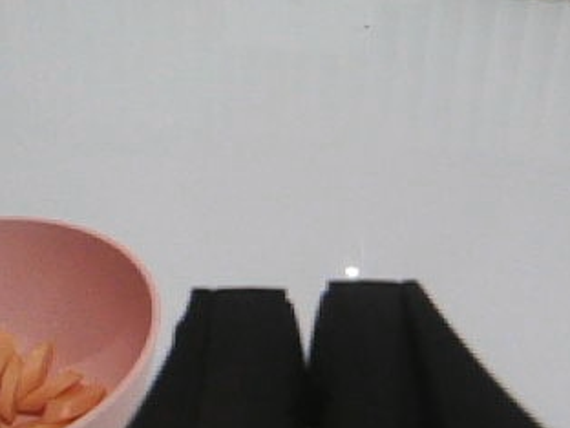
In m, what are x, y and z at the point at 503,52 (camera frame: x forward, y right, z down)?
(0.701, 0.173, -0.127)

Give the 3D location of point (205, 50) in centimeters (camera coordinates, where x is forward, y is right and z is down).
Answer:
(68.3, -6.1, -12.5)

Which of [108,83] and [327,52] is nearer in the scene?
[108,83]

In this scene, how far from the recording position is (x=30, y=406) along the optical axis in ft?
1.16

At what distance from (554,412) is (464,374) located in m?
0.30

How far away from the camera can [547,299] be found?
1.431 feet

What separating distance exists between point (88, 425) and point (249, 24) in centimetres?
49.5

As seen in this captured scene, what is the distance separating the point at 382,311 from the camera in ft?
0.37

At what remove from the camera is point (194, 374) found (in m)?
0.10

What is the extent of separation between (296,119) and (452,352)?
49.2 centimetres

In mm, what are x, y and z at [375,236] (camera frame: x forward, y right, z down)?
(474, 47, 12)

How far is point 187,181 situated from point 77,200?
0.202ft

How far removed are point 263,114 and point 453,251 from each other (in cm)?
18.2

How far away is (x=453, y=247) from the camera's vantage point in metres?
0.47

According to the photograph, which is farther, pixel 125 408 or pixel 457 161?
pixel 457 161

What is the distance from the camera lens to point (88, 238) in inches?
14.57

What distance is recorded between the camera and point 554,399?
1.247ft

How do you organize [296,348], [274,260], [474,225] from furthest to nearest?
[474,225]
[274,260]
[296,348]

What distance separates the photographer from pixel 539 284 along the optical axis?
446mm

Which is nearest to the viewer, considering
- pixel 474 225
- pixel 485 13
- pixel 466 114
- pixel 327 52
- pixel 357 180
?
pixel 474 225

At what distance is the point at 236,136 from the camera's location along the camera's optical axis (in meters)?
0.56

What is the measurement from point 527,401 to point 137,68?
38.4 cm

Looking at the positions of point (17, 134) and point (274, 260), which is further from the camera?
point (17, 134)
